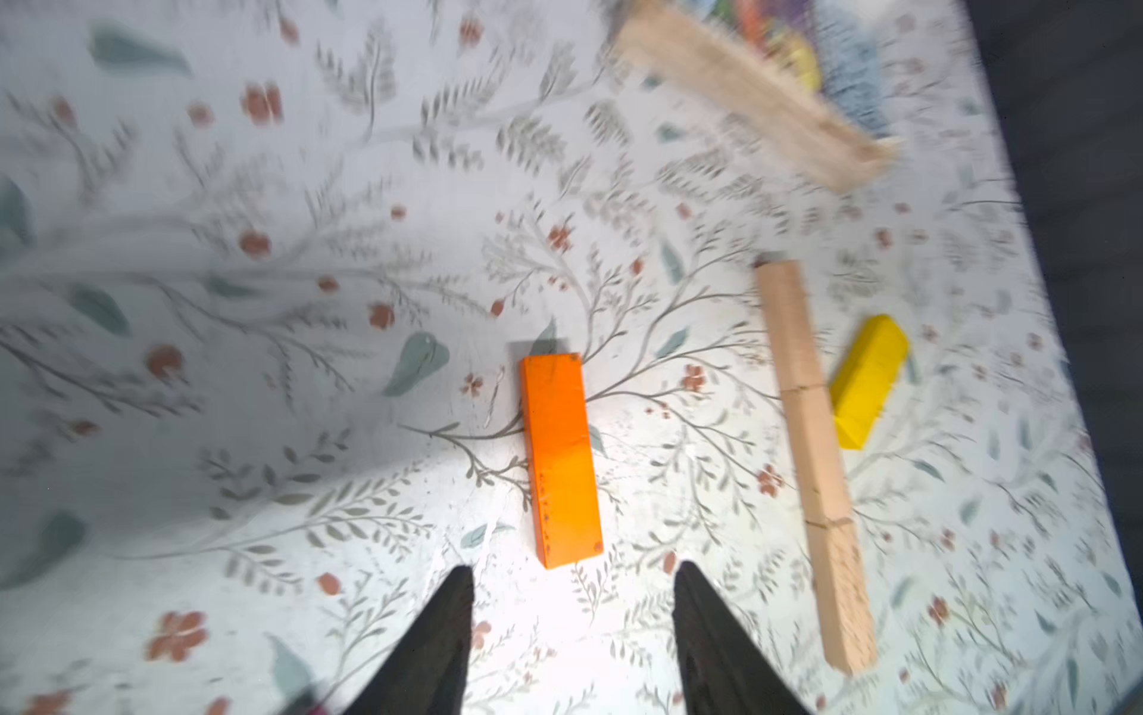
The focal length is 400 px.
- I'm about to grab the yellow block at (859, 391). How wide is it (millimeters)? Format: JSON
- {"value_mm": 34}
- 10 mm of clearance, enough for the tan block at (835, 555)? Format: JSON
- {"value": false}
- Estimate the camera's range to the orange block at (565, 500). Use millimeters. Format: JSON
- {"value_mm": 178}
